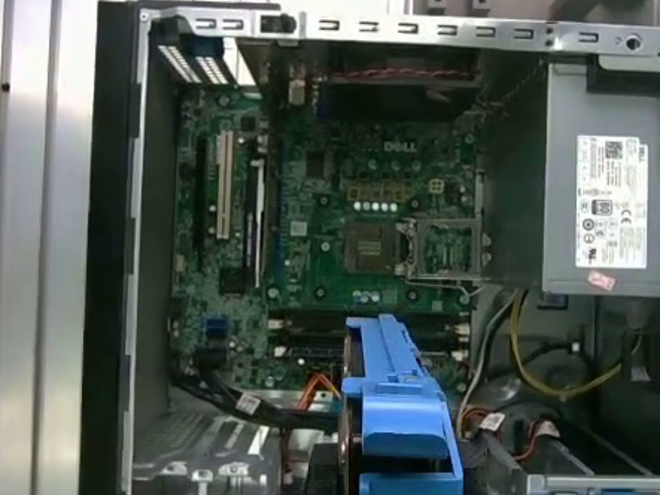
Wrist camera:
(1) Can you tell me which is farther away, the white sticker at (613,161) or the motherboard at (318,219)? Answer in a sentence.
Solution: When the white sticker at (613,161) and the motherboard at (318,219) are compared by camera distance, the farther is the motherboard.
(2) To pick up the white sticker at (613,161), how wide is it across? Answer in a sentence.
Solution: The span of the white sticker at (613,161) from edge to edge is 4.1 centimeters.
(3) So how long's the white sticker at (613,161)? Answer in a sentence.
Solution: The span of the white sticker at (613,161) along its longest direction is 7.7 centimeters.
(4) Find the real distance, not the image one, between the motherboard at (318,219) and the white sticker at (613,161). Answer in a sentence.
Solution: distance from the motherboard at (318,219) to the white sticker at (613,161) is roughly 23.0 centimeters
